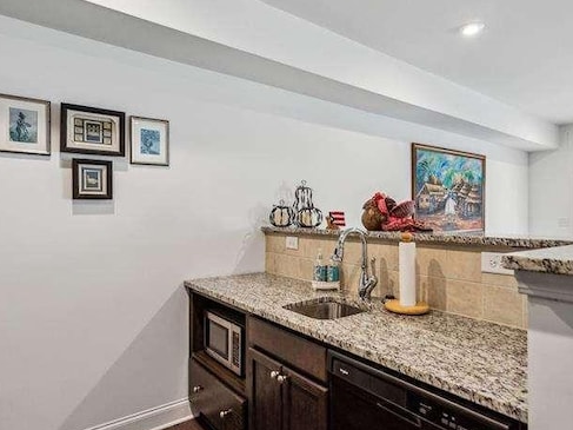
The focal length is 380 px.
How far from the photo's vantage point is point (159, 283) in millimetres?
2364

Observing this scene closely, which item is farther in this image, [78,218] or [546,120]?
[546,120]

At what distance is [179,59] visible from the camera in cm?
227

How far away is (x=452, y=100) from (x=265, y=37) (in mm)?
2118

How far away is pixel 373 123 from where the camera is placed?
3.58 m

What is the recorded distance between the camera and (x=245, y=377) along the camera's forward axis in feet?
6.34

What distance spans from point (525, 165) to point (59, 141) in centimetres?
591

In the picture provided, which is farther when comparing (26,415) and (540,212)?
(540,212)

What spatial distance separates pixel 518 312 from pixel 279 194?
181 centimetres

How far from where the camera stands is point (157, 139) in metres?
2.30

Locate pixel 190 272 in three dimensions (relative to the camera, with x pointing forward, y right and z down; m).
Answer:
(2.48, -0.62, 0.37)

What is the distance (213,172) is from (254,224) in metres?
0.49

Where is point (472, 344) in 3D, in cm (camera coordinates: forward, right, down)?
(129, 63, 44)

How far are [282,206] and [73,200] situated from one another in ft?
4.42

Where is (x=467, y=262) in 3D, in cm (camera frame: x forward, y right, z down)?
(161, 77, 20)

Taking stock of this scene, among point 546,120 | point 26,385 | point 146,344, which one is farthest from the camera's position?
point 546,120

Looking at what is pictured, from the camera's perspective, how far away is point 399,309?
1.67 meters

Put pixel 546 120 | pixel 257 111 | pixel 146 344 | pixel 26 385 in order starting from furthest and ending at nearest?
1. pixel 546 120
2. pixel 257 111
3. pixel 146 344
4. pixel 26 385

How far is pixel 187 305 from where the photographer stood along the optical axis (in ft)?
8.12

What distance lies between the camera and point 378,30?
2491 mm

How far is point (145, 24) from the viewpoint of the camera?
1815mm

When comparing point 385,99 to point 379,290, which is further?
point 385,99

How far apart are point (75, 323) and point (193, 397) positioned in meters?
0.86
